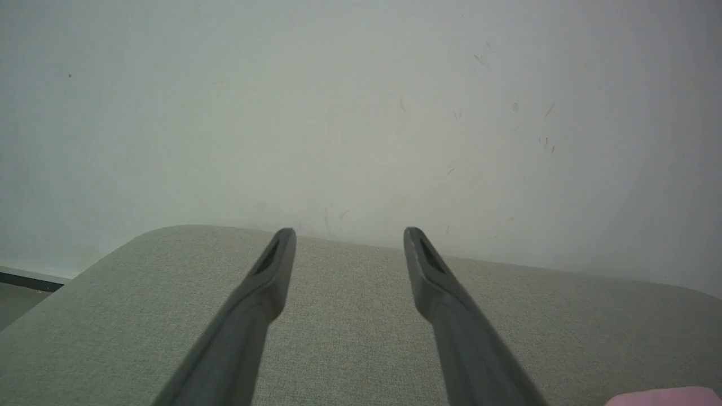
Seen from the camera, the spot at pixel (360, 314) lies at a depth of 12.0 inches.
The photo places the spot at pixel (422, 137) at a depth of 20.8 inches.
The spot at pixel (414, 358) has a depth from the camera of 10.3 inches.
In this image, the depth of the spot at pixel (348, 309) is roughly 12.3 inches.
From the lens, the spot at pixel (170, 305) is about 11.6 inches away.
